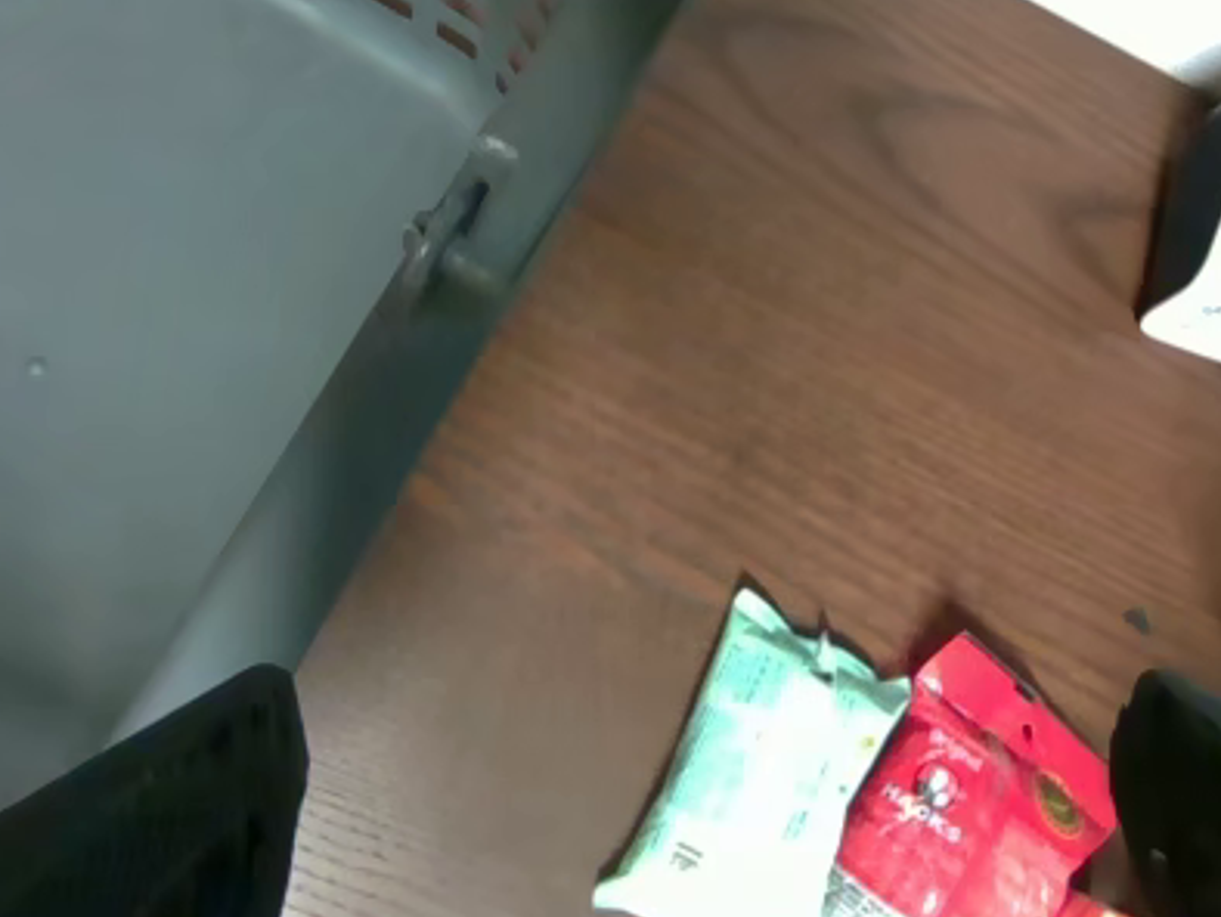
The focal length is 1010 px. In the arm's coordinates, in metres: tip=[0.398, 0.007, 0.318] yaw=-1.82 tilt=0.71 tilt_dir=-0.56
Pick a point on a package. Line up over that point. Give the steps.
Package: at (794, 714)
Where the gripper would land: (492, 618)
Offset right in the image ≈ 0.119 m
Offset up in the image ≈ -0.036 m
Image right, in the arm's axes = (cos(yaw), sin(yaw)) = (cos(-1.82), sin(-1.82)) = (-0.247, -0.969)
Image up, in the arm's axes = (-sin(yaw), cos(yaw)) = (0.969, -0.247)
Move = offset right × image right + offset up × image up = 0.119 × (-0.247, -0.969) + (-0.036) × (0.969, -0.247) = (-0.064, -0.106) m
New position = tip + move = (0.398, 0.007) + (-0.064, -0.106) = (0.334, -0.099) m
Distance to move = √((-0.064)² + (-0.106)²) = 0.124 m
Lined up before the move (within 0.02 m)? 0.124 ≥ 0.02, so no
